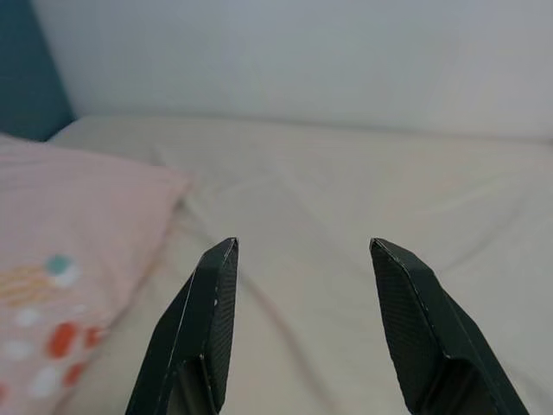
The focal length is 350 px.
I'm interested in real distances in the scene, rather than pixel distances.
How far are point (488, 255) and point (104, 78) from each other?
0.91 meters

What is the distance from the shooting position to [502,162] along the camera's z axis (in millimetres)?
802

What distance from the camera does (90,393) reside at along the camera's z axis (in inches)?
14.89

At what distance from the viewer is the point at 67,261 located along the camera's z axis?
397mm

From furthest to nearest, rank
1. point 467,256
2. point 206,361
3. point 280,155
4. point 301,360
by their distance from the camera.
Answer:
point 280,155 > point 467,256 > point 301,360 > point 206,361

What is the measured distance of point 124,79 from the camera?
0.85 m

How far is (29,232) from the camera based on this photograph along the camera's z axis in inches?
15.67

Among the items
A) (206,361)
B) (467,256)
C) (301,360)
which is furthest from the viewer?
(467,256)

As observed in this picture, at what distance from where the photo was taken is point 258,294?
480 millimetres

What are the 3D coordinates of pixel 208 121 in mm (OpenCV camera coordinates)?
(-173, -204, 874)

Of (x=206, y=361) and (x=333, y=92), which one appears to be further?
(x=333, y=92)

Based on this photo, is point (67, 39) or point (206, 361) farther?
point (67, 39)

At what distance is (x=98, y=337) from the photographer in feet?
1.28

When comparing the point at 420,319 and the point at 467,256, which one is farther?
the point at 467,256

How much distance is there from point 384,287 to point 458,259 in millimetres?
524

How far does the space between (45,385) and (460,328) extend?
385mm

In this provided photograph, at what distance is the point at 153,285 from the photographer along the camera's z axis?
0.49 meters

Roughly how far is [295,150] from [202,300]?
2.408 ft

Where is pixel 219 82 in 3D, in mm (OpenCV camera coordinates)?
(-140, -291, 843)

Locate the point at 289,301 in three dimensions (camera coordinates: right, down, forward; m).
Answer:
(0.015, 0.133, 0.472)

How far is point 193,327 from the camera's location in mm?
72

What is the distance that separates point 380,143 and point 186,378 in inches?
32.72

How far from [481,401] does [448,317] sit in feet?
0.05
